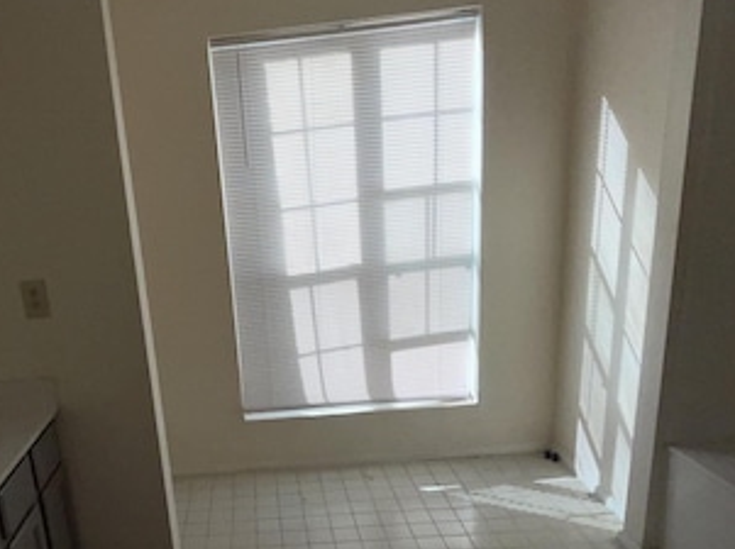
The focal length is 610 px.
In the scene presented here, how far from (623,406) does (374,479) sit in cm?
116

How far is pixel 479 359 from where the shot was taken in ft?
10.8

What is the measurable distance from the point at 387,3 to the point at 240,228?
1140mm

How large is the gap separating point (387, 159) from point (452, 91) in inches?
15.7

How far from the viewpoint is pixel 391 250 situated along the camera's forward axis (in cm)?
315

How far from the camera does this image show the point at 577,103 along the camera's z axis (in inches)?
123

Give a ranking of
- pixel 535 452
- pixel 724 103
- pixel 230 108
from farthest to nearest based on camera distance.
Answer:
pixel 535 452 > pixel 230 108 > pixel 724 103

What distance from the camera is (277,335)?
10.2 feet

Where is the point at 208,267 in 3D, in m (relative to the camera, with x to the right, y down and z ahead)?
(-0.80, -0.03, 2.94)

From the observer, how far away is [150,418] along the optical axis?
2066mm

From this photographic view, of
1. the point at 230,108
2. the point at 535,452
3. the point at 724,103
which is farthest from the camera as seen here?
the point at 535,452

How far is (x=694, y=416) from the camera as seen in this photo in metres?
2.46

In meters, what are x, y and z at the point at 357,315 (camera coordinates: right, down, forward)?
(-0.09, 0.23, 3.19)

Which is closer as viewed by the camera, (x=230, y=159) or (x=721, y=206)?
(x=721, y=206)

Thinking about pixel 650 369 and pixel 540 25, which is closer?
pixel 650 369

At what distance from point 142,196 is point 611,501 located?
2.52 metres

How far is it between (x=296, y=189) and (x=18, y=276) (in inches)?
56.5

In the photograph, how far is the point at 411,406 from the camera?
3303 mm

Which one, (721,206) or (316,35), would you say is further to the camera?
(316,35)

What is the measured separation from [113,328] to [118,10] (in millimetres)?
1520

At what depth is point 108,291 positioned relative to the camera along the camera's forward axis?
1.97 meters

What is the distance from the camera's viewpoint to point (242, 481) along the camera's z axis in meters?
3.08

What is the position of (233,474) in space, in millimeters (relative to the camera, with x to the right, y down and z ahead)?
(-746, 1106, 3154)
